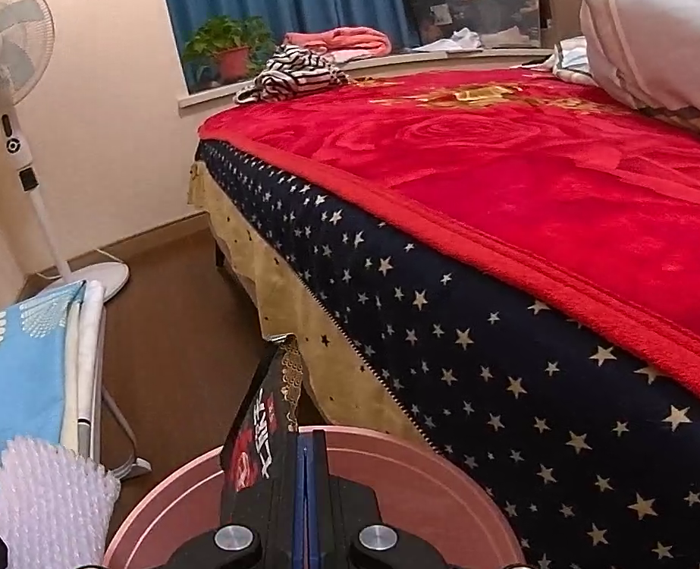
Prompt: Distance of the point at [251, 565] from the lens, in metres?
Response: The point at [251, 565] has a depth from the camera of 0.069 m.

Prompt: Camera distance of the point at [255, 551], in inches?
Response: The point at [255, 551] is at a depth of 2.8 in.

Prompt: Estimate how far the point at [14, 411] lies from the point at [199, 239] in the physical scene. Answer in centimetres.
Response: The segment joining the point at [199, 239] and the point at [14, 411] has a length of 136.1 cm.

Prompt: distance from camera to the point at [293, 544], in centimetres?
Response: The distance between the lens and the point at [293, 544] is 7.6 cm.

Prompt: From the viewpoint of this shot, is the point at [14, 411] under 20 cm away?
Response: no

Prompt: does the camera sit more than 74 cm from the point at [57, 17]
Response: yes

